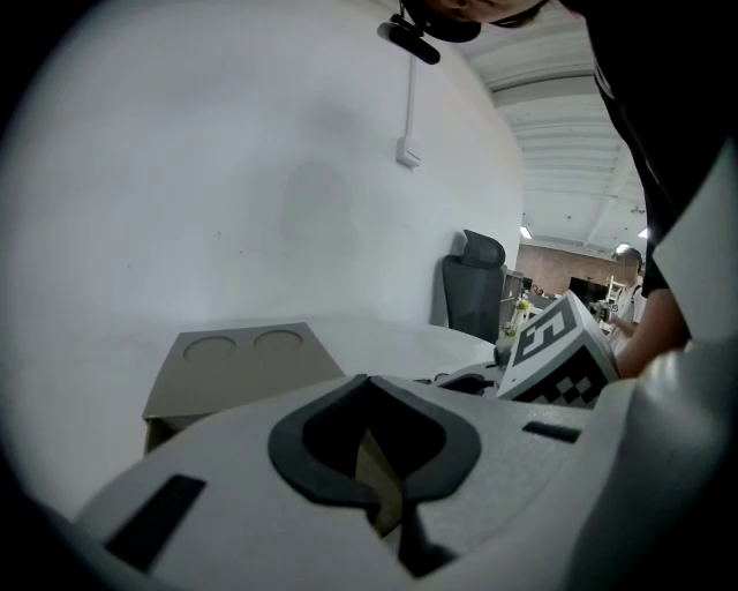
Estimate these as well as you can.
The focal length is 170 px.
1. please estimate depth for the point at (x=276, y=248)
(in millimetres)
~402 mm
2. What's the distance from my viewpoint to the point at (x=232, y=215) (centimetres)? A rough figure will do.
~32 cm
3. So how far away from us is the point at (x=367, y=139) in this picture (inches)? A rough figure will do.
~17 in
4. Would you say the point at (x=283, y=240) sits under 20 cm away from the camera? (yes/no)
no
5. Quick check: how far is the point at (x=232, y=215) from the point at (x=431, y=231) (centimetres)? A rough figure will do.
~71 cm
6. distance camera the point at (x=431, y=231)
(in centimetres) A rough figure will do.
~71 cm
